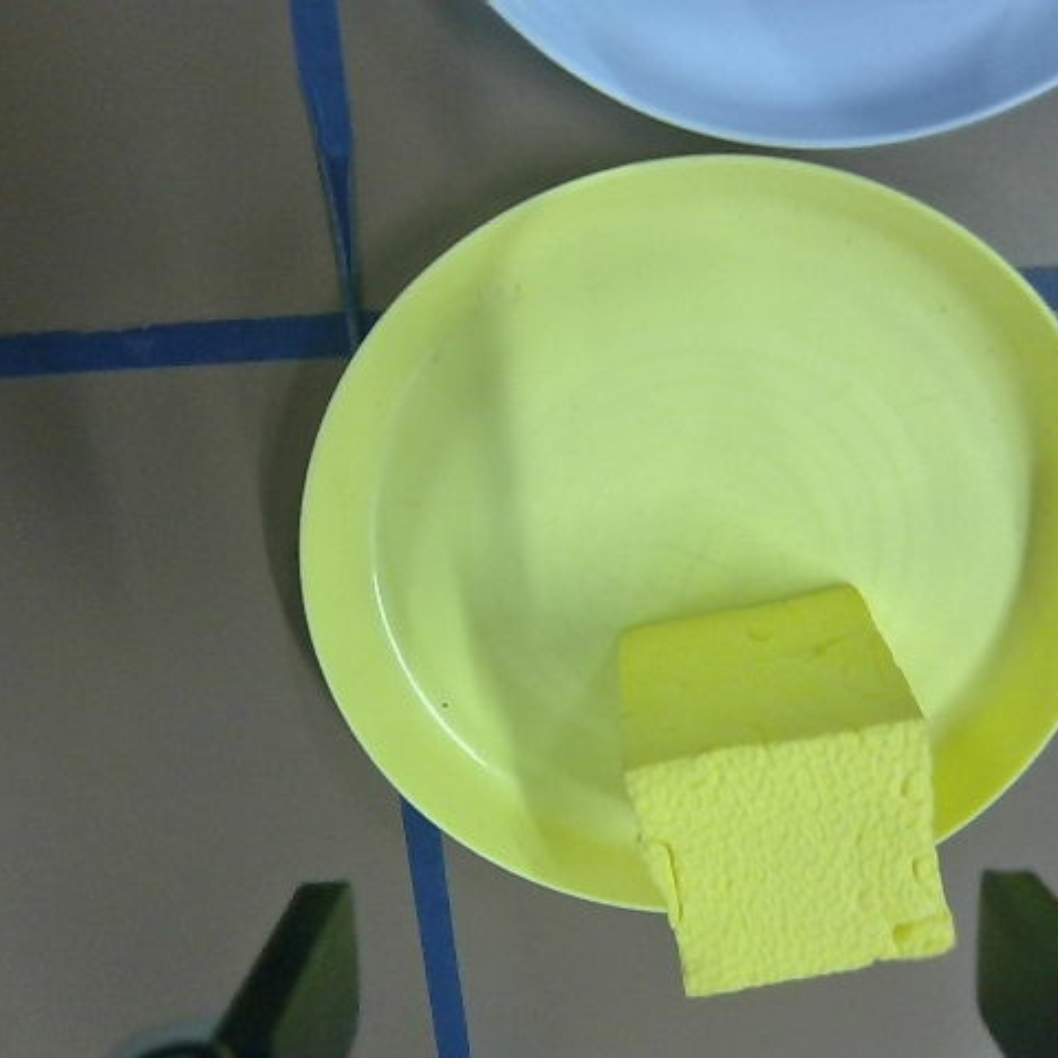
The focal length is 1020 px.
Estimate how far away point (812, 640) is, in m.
0.234
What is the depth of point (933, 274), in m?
0.224
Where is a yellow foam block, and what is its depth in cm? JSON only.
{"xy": [785, 787], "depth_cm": 20.1}
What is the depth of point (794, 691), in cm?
21.7
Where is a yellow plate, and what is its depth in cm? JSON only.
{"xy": [710, 508], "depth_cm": 25.0}
